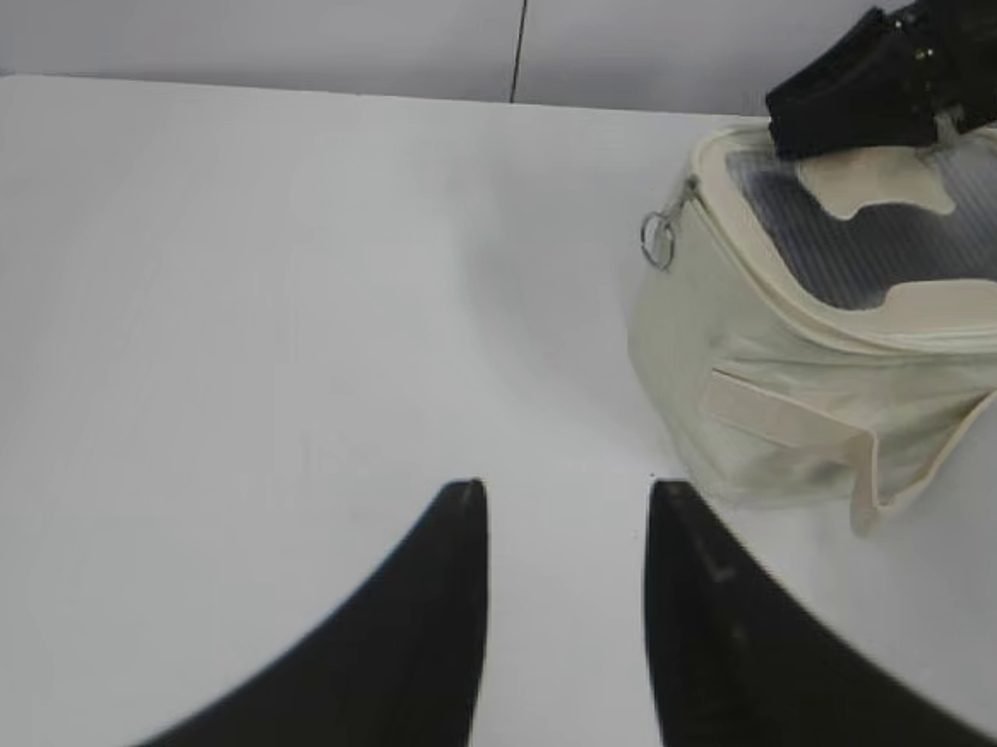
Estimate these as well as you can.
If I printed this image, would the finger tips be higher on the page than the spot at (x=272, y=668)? Yes.
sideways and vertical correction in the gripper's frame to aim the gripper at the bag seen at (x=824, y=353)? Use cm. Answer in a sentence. The gripper should go 11.4 cm right and 7.2 cm down.
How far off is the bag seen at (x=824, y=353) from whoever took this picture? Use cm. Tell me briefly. Somewhere near 36.2 cm.
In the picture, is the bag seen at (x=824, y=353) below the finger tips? No.
